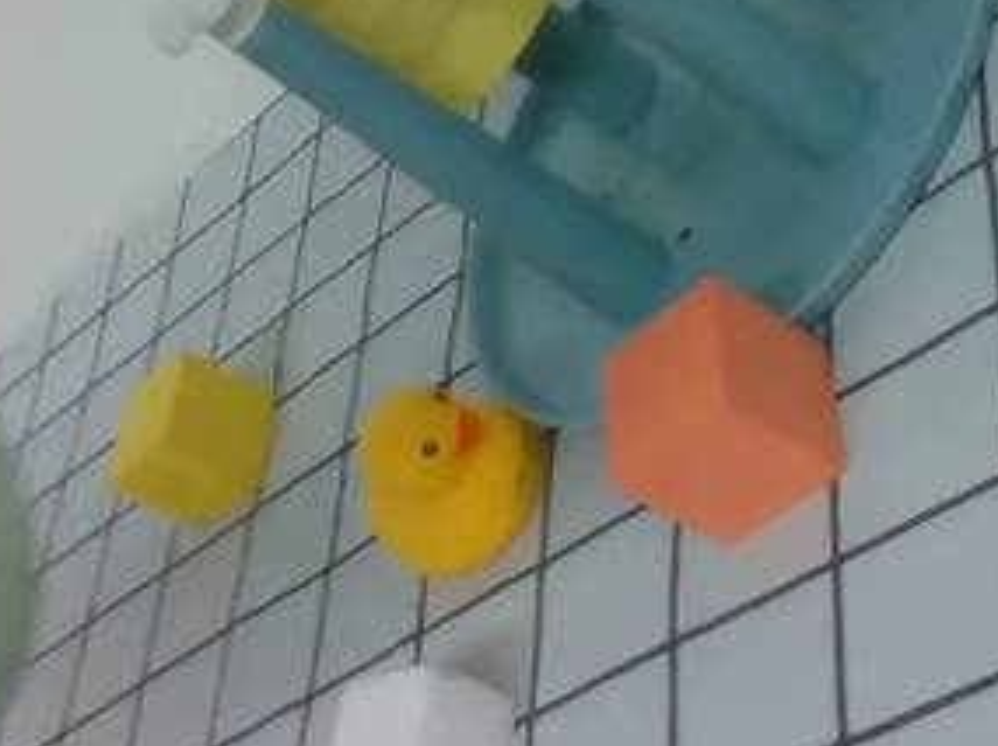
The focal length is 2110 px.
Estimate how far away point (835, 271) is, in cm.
44.2
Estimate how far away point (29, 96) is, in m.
0.726
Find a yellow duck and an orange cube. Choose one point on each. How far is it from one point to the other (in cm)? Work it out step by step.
Yellow duck: at (456, 474), depth ≈ 48.7 cm
Orange cube: at (719, 390), depth ≈ 40.7 cm
Offset in the image plane ≈ 6.2 cm
Depth offset = 48.7 - 40.7 = 8.0 cm
Straight-line distance = √(offset in the image plane² + depth offset²) = √(6.2² + 8.0²) = 10.1 cm
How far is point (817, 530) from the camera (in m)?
0.416
